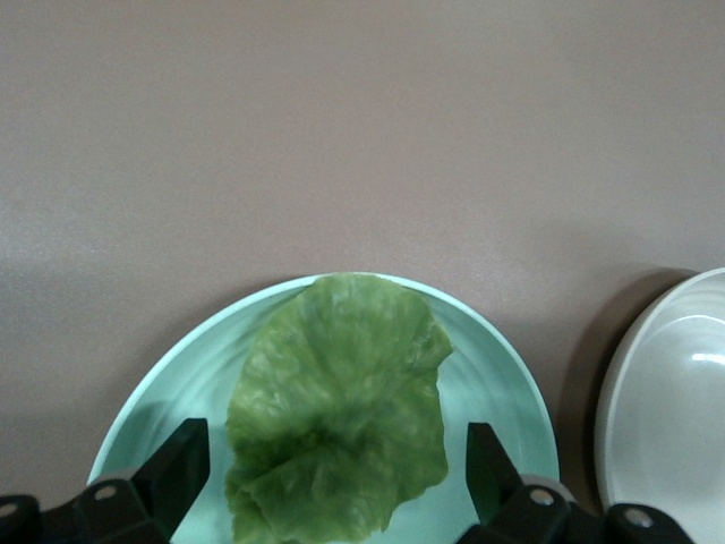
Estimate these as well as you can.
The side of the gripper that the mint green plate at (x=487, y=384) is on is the right.
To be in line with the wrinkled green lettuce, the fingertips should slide 2 mm left.
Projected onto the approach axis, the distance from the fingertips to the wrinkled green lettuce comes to 17 mm.
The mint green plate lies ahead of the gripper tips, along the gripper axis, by 46 mm.
